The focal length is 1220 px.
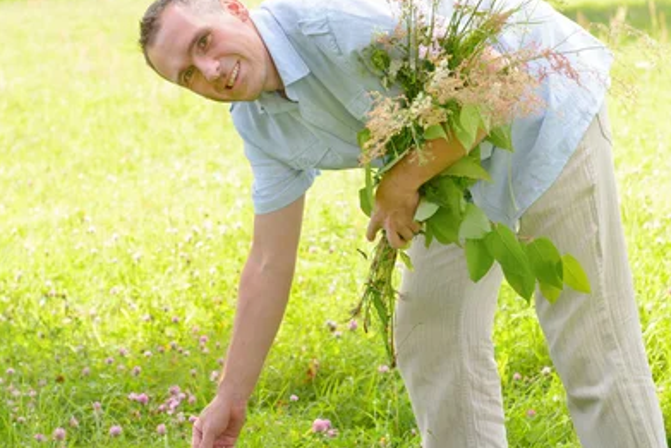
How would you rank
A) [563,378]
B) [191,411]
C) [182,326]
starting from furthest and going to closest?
[182,326]
[191,411]
[563,378]

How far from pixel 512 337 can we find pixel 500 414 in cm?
131

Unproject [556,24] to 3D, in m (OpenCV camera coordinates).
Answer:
(0.53, -0.48, 2.93)

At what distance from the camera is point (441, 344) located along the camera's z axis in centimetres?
313

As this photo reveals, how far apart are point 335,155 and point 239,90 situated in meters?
0.38

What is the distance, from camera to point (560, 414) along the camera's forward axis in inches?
157

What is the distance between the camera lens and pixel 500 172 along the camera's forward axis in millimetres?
2931

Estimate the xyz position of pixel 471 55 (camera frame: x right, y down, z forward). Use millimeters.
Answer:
(298, -370, 2690)

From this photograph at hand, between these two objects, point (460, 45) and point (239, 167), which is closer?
point (460, 45)

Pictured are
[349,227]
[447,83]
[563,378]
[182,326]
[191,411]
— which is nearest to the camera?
[447,83]

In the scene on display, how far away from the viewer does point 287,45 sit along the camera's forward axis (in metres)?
2.75

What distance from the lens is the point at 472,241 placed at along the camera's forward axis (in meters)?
2.67

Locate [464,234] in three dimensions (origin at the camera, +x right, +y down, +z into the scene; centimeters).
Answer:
(28, 2, 266)

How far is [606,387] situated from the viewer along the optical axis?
3002mm

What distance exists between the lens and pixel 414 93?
275 cm

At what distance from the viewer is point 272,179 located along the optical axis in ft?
9.99

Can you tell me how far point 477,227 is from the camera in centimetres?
266

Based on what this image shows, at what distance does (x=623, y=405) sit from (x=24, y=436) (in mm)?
1947

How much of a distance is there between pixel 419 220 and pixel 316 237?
343cm

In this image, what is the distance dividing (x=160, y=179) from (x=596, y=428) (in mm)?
5274

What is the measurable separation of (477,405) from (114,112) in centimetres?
825

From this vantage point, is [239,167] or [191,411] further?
[239,167]

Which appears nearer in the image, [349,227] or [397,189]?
[397,189]
